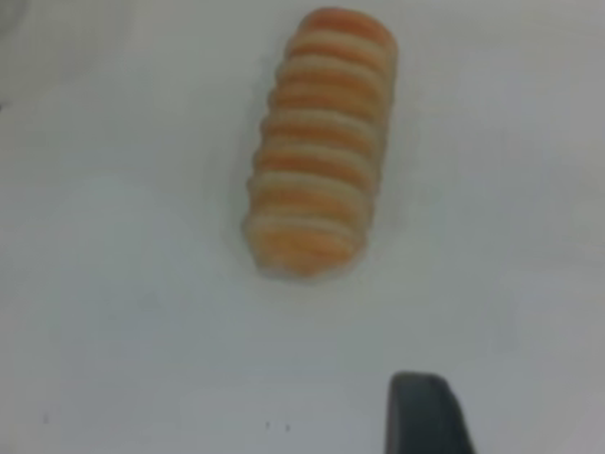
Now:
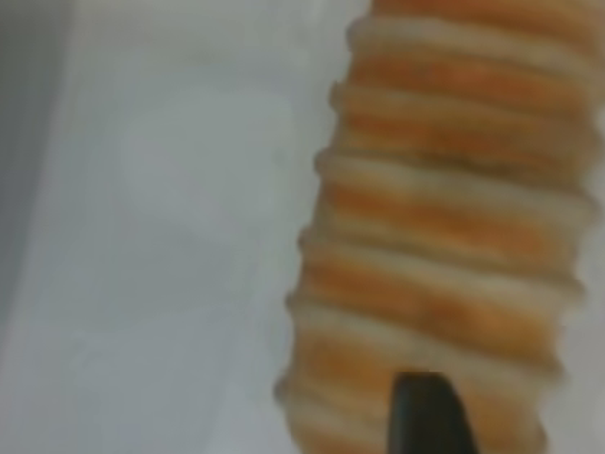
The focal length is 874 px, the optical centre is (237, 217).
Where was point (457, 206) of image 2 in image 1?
[327, 126]
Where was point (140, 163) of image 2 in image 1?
[169, 145]
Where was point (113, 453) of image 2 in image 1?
[151, 282]
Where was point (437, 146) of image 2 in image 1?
[317, 103]
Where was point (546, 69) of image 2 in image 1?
[362, 77]
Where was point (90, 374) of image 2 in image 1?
[139, 244]
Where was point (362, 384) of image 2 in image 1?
[287, 199]
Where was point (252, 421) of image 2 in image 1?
[227, 264]
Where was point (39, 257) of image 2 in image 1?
[113, 188]
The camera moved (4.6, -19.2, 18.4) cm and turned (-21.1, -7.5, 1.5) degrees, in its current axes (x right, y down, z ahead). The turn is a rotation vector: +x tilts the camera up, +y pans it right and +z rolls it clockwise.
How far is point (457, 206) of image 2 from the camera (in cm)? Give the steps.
Match in image 1: (327, 126)
Lens distortion: small
Corrected for the turn = (327, 126) rotated by (21.1, 7.5, -1.5) degrees = (457, -241)
Shift in y = -241 - 206 = -447 px
Pixels from centre = -241 - 217 = -458 px
Depth = (focal length × move down - pixels from centre × move ahead) / shift = (874 × (-19.2) - (-458) × 18.4) / (-447) = (-16780.8 - (-8427.2)) / (-447) = -8353.6 / (-447) = 18.7 cm
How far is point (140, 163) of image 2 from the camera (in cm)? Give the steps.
Match in image 1: (169, 145)
Lens distortion: small
Corrected for the turn = (169, 145) rotated by (21.1, 7.5, -1.5) degrees = (277, -205)
Shift in y = -205 - 163 = -368 px
Pixels from centre = -205 - 217 = -422 px
Depth = (focal length × move down - pixels from centre × move ahead) / shift = (874 × (-19.2) - (-422) × 18.4) / (-368) = (-16780.8 - (-7764.8)) / (-368) = -9016 / (-368) = 24.5 cm
